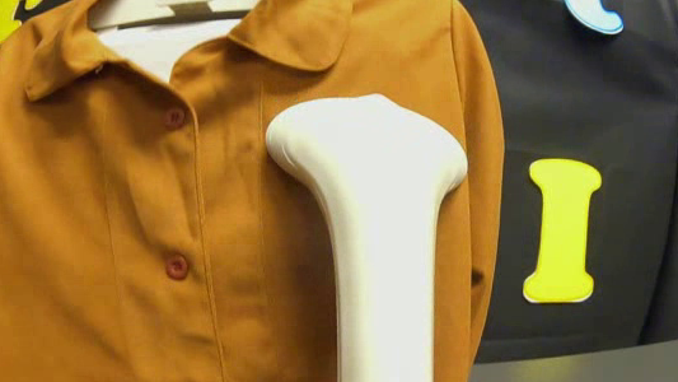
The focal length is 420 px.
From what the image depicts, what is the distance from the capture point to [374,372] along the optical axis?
0.352 ft

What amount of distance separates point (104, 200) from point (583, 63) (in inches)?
32.66

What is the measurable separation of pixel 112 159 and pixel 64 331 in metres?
0.127

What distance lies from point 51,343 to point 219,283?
133mm

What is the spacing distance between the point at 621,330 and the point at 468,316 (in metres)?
0.771

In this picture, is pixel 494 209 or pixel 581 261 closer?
pixel 494 209

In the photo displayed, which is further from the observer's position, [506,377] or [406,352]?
[506,377]

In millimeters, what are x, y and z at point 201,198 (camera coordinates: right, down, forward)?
(-78, 2, 230)

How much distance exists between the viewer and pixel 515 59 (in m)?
0.685

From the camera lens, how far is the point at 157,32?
246 millimetres

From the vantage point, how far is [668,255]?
2.358 feet

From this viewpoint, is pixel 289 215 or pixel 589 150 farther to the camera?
pixel 589 150

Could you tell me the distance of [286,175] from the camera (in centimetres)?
23.6

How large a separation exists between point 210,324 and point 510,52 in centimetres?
71.2

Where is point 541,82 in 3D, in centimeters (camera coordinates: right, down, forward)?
(36.0, -25.0, 68.9)

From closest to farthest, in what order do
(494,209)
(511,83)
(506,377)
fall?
1. (494,209)
2. (506,377)
3. (511,83)

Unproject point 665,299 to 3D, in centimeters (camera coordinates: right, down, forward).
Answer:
(74.0, 24.4, 70.1)

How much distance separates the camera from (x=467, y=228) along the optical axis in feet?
0.773

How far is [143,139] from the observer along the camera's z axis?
0.758 ft

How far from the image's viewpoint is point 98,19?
0.250m

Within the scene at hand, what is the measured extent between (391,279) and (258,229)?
0.124 meters

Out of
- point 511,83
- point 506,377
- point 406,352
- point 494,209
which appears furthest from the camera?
point 511,83

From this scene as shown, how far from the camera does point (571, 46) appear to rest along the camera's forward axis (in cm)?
69.2
